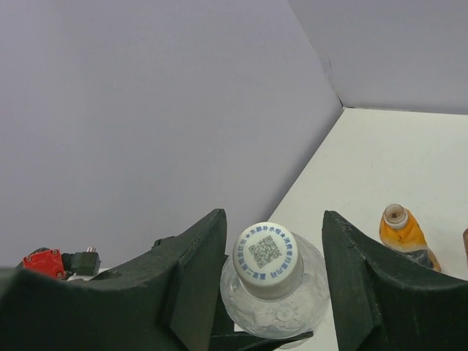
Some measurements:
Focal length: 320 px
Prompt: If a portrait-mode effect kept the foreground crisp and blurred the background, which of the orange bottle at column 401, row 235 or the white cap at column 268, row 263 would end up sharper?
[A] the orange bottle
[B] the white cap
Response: B

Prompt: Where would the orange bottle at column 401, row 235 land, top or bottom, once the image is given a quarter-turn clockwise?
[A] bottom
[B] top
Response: A

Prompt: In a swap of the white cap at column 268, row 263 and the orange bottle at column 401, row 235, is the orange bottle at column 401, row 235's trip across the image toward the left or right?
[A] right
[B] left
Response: B

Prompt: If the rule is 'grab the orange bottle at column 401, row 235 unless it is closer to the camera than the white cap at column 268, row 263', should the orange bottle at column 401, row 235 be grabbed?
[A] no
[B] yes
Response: B

